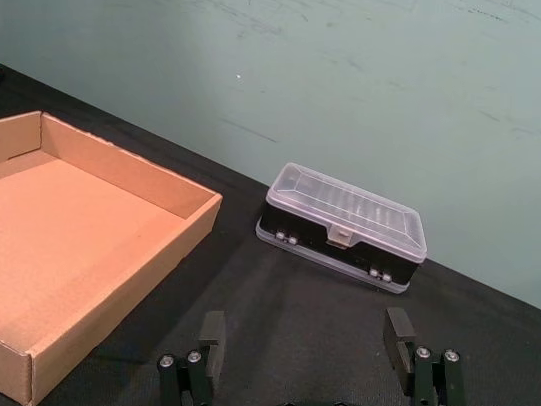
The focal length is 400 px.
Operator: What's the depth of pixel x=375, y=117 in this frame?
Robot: ~66 cm.
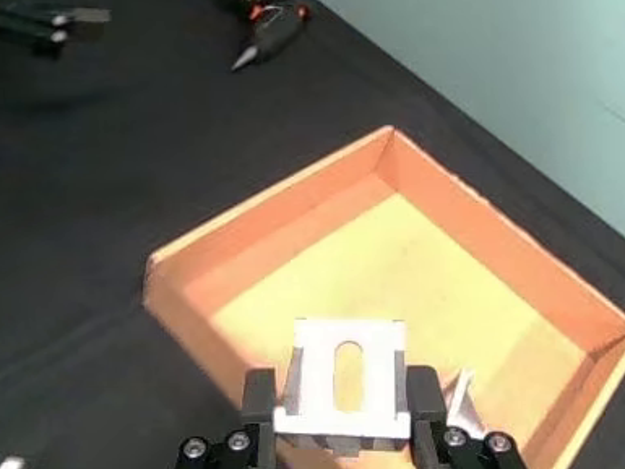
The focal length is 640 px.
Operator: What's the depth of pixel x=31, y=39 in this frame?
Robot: ~30 cm.
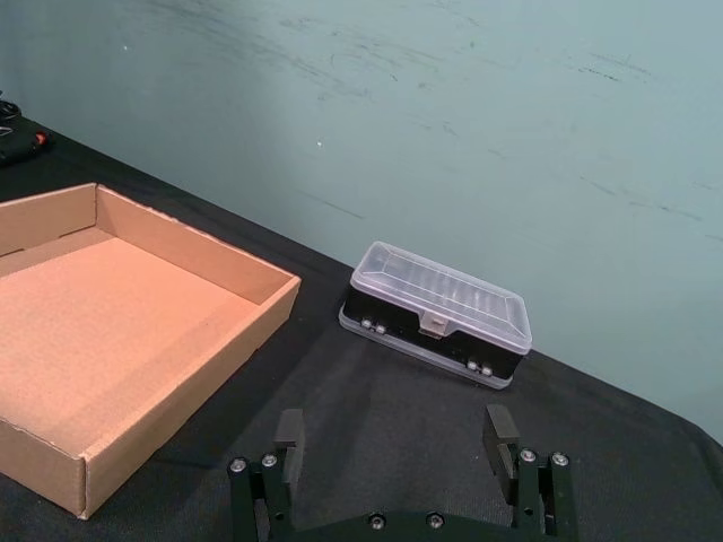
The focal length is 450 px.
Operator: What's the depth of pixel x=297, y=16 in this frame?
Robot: ~66 cm.
